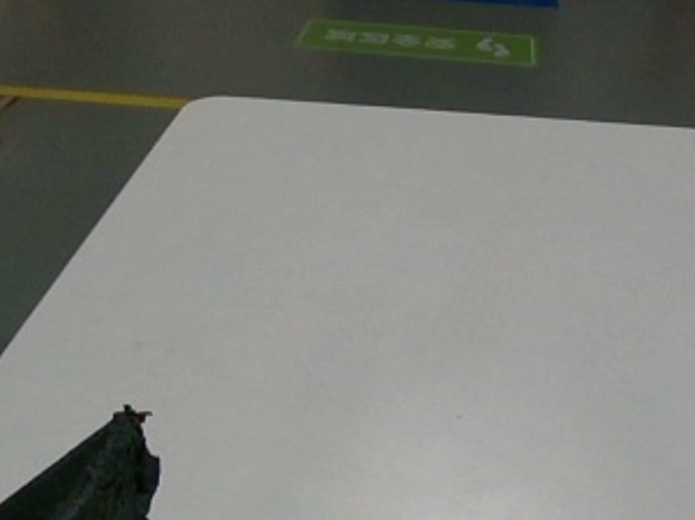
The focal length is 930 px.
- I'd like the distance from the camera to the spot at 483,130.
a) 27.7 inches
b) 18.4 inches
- a
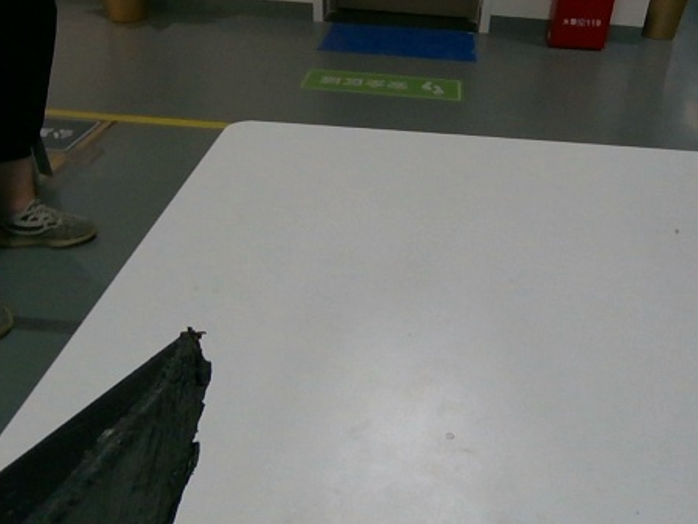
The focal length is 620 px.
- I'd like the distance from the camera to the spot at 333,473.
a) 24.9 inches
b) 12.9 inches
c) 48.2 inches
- b
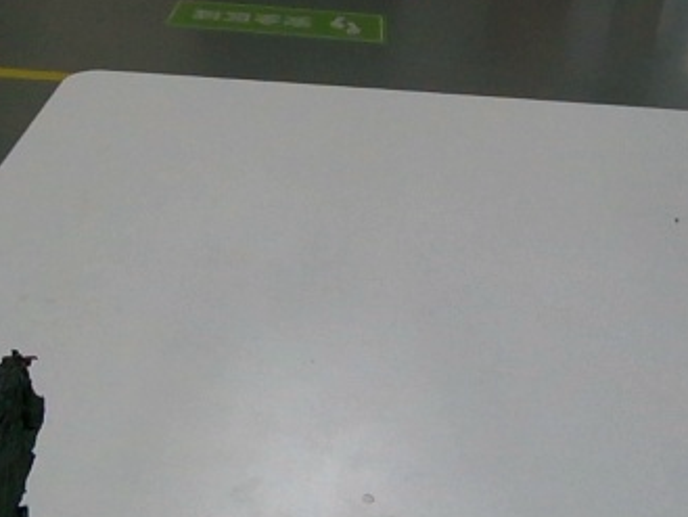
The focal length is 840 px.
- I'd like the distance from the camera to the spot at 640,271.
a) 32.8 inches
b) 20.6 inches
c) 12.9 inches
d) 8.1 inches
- b
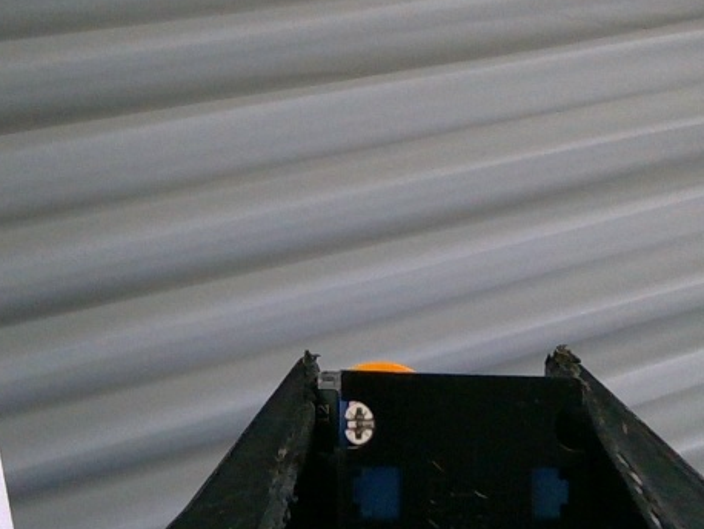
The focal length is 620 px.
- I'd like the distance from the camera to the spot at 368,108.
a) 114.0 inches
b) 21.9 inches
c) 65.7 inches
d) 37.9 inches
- d
